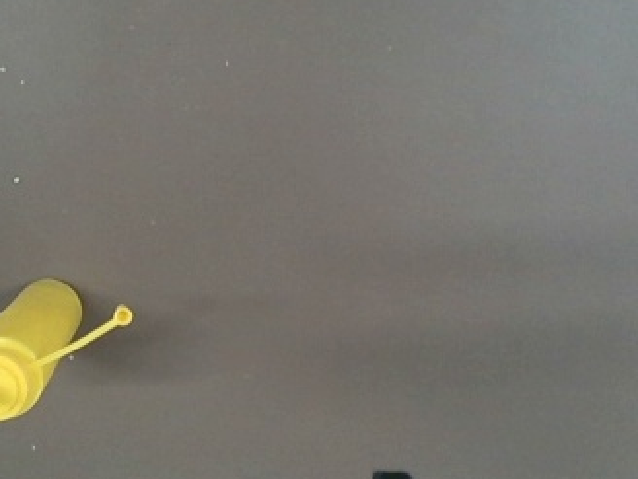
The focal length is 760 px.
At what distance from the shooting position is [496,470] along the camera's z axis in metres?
0.608

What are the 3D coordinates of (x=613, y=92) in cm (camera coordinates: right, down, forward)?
(20.6, -10.5, 56.5)

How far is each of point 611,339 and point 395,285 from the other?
0.561 feet

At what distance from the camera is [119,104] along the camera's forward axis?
1.668 feet

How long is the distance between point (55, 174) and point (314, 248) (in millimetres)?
192

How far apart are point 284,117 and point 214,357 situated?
0.182m

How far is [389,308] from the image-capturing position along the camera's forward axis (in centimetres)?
56.8

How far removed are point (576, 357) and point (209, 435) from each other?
28.2 cm

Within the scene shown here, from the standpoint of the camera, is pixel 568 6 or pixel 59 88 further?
pixel 568 6

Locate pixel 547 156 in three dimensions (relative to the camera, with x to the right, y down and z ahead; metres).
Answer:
(0.161, -0.060, 0.566)

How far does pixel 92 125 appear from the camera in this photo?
508 millimetres

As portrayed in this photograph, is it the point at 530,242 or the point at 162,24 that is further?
the point at 530,242

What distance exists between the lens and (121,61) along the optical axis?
0.503 meters

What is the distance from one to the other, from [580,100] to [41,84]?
0.380 meters

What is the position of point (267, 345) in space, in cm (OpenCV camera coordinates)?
(-3.9, 7.8, 55.8)

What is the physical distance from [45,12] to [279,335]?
0.283m

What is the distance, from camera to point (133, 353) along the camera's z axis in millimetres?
543

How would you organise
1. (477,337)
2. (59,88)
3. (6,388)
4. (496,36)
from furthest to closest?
(477,337), (496,36), (59,88), (6,388)

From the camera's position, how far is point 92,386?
54.3 centimetres

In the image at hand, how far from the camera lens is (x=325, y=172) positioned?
54.1 centimetres

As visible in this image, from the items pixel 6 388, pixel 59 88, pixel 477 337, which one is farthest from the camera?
pixel 477 337

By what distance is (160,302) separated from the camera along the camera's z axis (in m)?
0.539

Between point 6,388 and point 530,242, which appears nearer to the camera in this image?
point 6,388
